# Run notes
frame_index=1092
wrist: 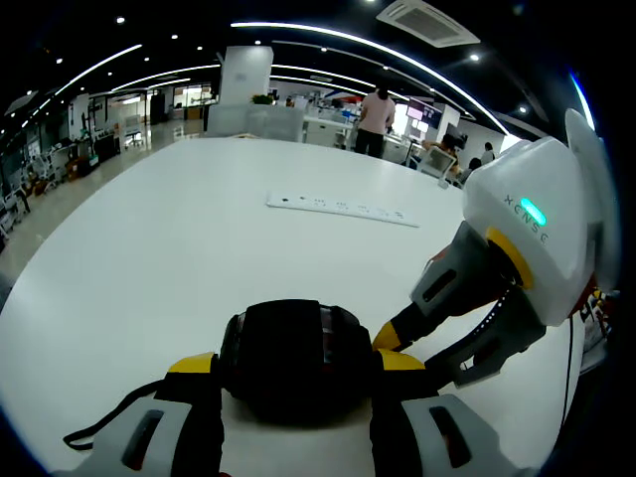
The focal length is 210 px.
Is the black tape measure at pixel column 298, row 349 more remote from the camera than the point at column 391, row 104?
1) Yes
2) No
2
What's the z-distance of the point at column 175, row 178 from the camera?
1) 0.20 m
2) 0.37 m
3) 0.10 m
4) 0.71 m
2
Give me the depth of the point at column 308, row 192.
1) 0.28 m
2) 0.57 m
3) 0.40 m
3
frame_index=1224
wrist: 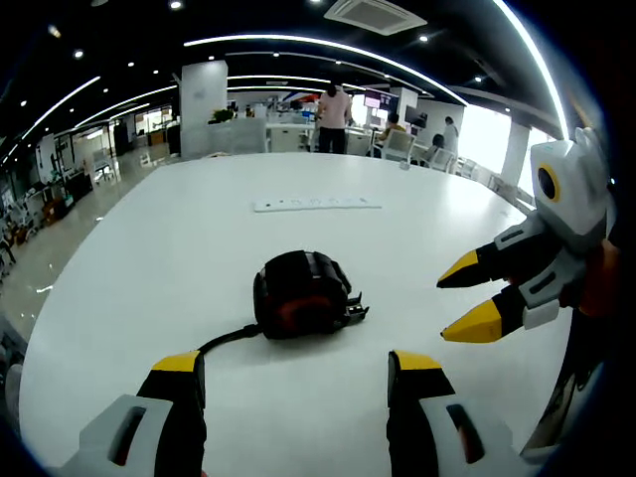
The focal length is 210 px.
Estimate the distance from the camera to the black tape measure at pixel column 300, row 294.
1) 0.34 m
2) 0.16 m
2
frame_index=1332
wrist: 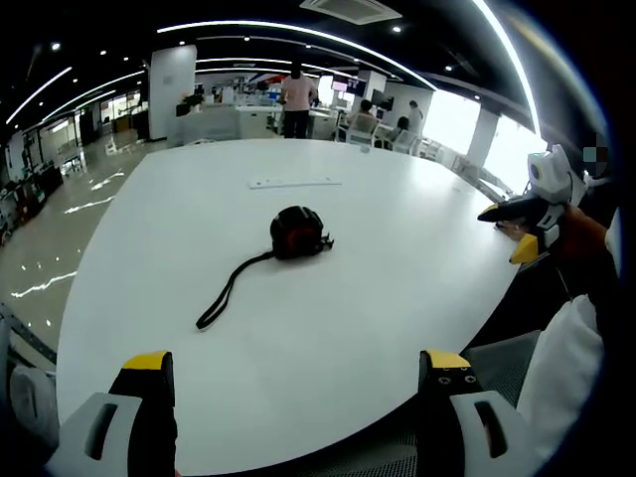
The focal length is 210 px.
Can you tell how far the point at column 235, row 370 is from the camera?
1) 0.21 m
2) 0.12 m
1
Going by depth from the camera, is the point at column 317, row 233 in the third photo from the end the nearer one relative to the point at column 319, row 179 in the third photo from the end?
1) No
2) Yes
2
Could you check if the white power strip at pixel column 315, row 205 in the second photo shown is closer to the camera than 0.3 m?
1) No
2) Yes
1
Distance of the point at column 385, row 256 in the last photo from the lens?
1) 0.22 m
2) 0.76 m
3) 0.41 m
3
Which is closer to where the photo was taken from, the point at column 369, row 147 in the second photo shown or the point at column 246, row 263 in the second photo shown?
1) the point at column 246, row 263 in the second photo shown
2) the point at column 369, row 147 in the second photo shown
1
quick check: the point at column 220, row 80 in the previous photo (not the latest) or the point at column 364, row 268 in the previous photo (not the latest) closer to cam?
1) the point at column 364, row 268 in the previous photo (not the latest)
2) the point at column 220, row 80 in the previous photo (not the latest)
1
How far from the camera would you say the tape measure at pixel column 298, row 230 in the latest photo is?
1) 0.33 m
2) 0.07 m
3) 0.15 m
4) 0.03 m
1
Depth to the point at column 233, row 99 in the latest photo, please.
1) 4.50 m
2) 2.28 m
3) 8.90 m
1
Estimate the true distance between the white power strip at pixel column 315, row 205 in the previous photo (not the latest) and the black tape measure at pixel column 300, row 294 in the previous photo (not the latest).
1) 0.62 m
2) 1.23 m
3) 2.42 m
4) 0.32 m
4
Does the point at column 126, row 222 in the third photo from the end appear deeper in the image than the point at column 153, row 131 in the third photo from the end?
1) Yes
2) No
2
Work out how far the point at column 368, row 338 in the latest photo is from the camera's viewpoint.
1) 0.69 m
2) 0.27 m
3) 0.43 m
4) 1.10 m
2
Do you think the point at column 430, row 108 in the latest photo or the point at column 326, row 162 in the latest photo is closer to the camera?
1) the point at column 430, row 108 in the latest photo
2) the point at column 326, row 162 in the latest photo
2
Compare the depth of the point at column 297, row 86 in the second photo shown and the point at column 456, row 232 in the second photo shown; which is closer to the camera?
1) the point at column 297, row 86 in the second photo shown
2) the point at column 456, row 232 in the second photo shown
2
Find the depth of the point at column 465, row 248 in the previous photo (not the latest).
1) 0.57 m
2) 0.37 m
2
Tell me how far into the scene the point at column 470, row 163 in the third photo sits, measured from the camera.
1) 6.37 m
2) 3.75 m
2
